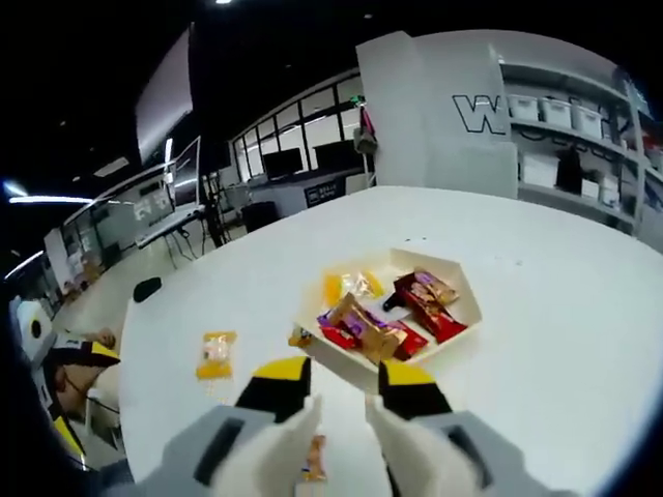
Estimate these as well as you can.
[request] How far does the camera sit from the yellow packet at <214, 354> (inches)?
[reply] 8.0
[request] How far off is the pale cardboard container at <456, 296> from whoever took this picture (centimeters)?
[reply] 23.5
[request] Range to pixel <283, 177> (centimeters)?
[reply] 266.6
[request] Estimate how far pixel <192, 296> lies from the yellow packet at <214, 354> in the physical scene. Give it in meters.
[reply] 0.217
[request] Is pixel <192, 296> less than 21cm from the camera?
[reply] No
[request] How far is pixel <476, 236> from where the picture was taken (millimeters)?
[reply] 412
